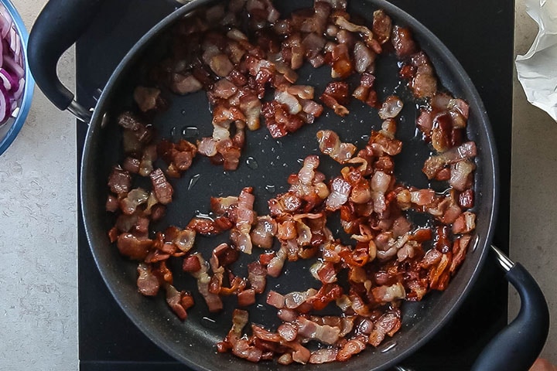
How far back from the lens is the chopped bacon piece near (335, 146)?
I'd say 76.7cm.

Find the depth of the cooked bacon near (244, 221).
Approximately 76.7cm.

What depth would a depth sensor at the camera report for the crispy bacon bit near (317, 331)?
Roughly 76.6cm from the viewpoint.

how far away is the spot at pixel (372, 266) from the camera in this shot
It's about 77.3cm away.

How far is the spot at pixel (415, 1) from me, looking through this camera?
Estimated at 76.3cm.

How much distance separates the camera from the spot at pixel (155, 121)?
Estimated at 77.7cm.

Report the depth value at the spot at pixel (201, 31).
That's 76.6cm.

